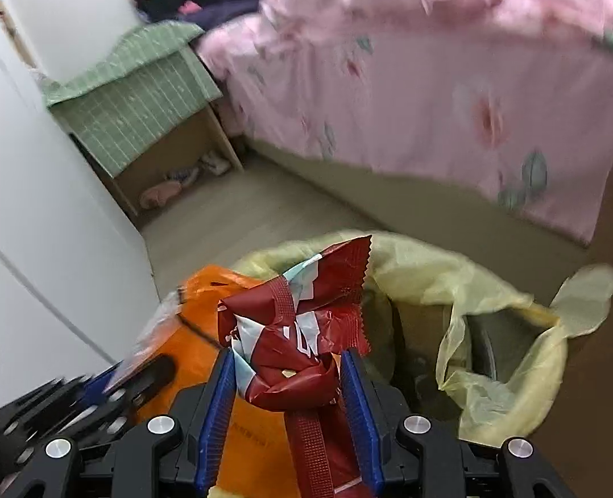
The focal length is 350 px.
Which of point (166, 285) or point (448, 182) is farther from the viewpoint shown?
point (166, 285)

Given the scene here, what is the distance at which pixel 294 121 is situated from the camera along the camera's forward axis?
100.6 cm

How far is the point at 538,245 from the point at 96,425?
57.1 centimetres

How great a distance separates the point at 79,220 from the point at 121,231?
37.1cm

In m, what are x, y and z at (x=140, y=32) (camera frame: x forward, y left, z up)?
(1.189, 0.698, 0.956)

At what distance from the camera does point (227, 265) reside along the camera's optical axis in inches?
45.68

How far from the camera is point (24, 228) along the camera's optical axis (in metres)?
0.483

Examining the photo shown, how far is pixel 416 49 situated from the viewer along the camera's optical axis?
0.457 meters

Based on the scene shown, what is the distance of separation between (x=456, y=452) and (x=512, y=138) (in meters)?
0.466

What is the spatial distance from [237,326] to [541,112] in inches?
16.87

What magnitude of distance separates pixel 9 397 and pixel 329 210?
1.027 meters

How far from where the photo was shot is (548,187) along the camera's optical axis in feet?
1.269

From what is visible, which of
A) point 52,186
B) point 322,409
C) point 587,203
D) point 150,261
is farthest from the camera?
point 150,261

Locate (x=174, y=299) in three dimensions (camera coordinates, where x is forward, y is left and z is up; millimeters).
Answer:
(201, 80, -30)

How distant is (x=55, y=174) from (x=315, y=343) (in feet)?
3.258

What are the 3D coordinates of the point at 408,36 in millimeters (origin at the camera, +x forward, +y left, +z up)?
(451, -158, 326)

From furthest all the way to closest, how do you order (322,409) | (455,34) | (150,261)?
(150,261), (455,34), (322,409)

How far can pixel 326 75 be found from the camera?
28.15 inches

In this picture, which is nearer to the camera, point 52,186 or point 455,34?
point 455,34

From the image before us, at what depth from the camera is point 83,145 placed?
4.028 feet

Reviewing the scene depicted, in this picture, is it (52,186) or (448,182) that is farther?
(52,186)

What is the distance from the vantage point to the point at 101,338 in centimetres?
55.6

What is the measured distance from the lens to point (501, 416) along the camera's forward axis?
0.109m
